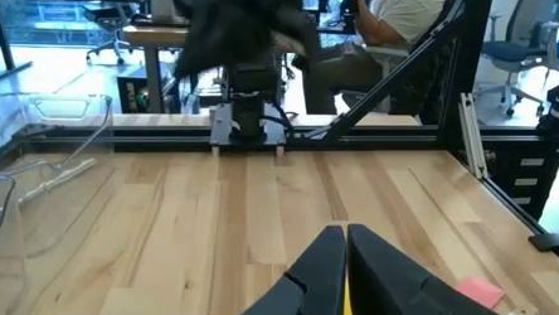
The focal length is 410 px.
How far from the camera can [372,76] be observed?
6.973 feet

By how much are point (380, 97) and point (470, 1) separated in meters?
0.199

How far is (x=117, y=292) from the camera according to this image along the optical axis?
398 millimetres

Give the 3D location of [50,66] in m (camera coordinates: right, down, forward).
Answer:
(-2.242, -0.895, 4.194)

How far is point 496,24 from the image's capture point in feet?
11.352

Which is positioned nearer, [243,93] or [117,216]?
[117,216]

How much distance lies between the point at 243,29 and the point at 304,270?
321 mm

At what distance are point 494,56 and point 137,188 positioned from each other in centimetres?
354.1

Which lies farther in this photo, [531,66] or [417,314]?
[531,66]

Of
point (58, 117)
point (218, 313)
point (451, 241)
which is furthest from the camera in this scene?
point (58, 117)

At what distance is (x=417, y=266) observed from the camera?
0.076 metres

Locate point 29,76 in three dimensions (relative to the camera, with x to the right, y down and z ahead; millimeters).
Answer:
(-2288, -742, 3920)

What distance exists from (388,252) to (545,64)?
13.579 ft

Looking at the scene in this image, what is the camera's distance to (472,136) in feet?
2.154

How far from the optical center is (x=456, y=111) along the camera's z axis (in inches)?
27.19

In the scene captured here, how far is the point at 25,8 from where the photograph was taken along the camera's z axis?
4.106 meters

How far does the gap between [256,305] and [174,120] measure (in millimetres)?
782

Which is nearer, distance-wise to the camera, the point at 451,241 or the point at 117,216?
the point at 451,241

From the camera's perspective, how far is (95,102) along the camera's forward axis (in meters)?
0.719

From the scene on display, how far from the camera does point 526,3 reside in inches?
130.09

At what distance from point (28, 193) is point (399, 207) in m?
0.495

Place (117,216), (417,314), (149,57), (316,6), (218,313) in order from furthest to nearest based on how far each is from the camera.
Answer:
(316,6), (149,57), (117,216), (218,313), (417,314)

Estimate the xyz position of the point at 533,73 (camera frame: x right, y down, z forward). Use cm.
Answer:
(232.2, -76.8, 358.1)
